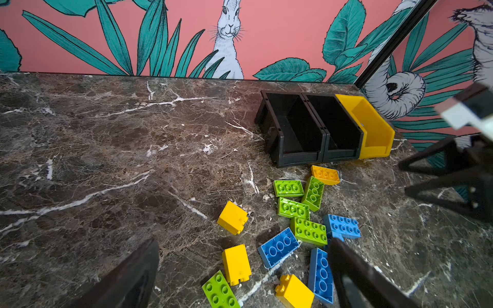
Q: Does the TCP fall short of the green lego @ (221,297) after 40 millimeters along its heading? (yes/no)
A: yes
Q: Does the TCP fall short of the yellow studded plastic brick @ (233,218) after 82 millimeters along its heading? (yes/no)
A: yes
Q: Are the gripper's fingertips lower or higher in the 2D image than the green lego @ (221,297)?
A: higher
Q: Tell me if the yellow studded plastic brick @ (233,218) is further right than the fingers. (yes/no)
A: no
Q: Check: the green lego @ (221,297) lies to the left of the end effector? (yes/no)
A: yes
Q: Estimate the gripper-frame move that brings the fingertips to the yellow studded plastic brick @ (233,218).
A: 10 millimeters left, then 138 millimeters down, then 146 millimeters forward
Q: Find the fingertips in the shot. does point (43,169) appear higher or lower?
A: higher
